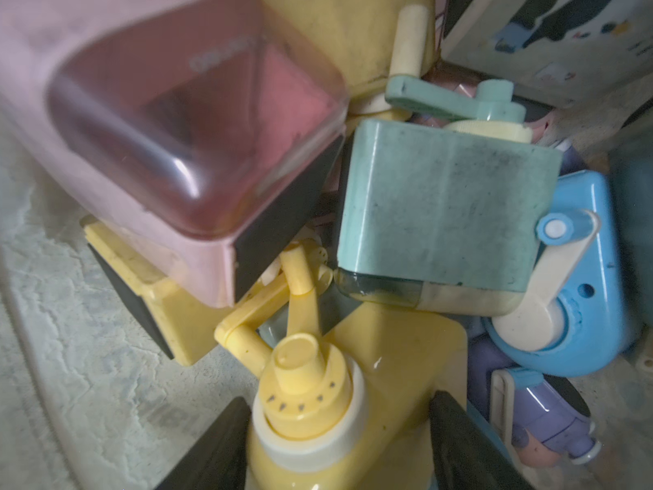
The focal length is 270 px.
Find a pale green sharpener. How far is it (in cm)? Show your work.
Position in the image: (448, 198)
Edges: (346, 178), (549, 207)
Span in pixels = sqrt((549 - 346)^2 + (207 - 178)^2) = 205 px
Physical span: about 8.4 cm
Depth = focal length * physical span / span in pixels = 270 * 8.4 / 205 = 11.1 cm
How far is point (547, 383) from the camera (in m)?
0.142
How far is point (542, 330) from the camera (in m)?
0.118
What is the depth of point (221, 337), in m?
0.107
